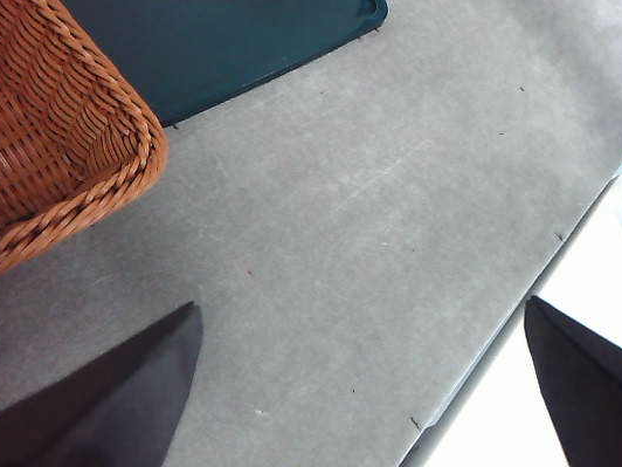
How much should the claw move across and up or down to aim at the tray at x=207, y=1, in cm? Use signs: + is right and down.
(-12.3, -6.1)
Robot, is the brown woven wicker basket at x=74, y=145 under 41 cm from your finger tips?
Yes
Tell me how much farther the gripper must advance to line up with the tray at x=207, y=1. I need it in cm.
33.0
